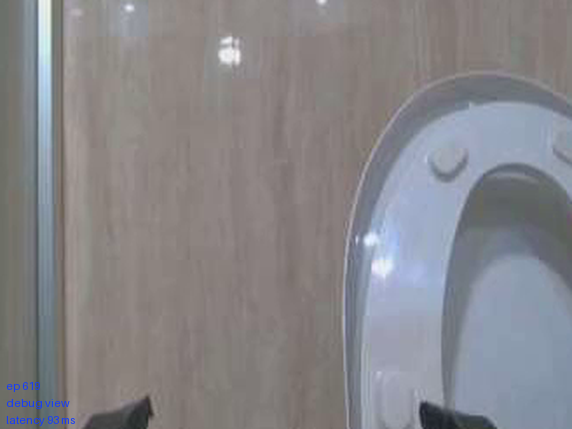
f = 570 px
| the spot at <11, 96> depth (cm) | 81.1 |
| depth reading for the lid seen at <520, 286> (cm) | 63.8 |
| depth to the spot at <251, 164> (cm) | 90.4 |
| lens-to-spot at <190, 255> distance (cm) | 87.5 |
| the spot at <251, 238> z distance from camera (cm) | 88.2 |
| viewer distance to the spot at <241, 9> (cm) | 94.5 |
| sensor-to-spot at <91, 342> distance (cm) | 84.3 |
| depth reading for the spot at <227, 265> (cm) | 87.3 |
